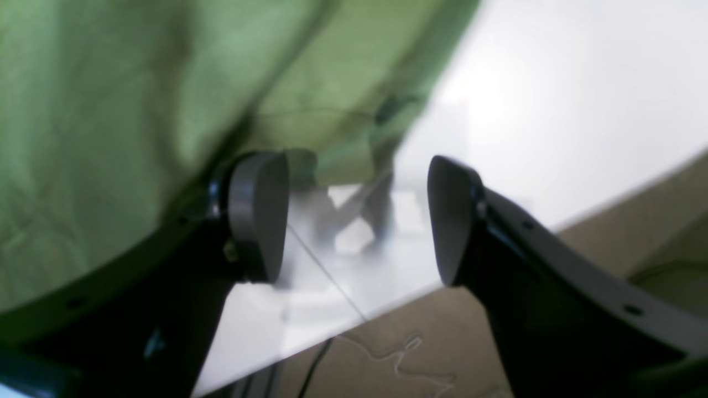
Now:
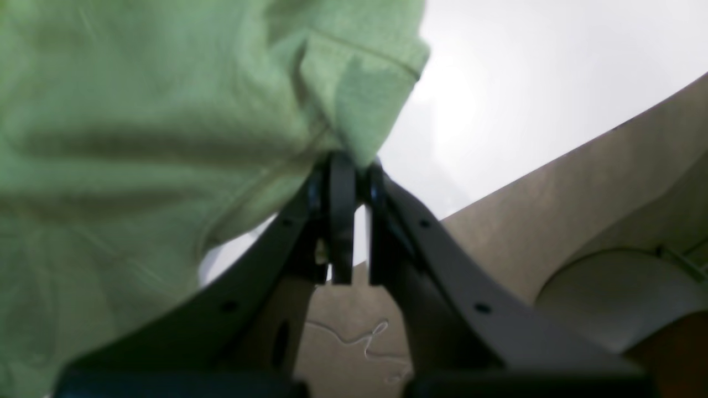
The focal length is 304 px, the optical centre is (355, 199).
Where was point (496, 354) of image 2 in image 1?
on the gripper
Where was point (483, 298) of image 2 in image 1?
on the gripper
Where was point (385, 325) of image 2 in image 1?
[418, 341]
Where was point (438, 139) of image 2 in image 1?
[573, 110]
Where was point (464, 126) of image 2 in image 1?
[615, 92]
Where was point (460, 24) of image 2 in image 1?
out of view
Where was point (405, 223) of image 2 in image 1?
on the gripper
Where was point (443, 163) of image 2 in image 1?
[575, 147]
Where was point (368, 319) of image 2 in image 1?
[400, 333]
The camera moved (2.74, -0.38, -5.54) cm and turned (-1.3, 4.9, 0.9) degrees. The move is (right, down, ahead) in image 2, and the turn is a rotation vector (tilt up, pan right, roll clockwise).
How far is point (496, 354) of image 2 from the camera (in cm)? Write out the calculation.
In image 1: it moves with the camera, so can't triangulate
Depth by eye ≈ 4.8 cm
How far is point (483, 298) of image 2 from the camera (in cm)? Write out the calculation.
In image 1: it moves with the camera, so can't triangulate
Depth by eye ≈ 5.9 cm
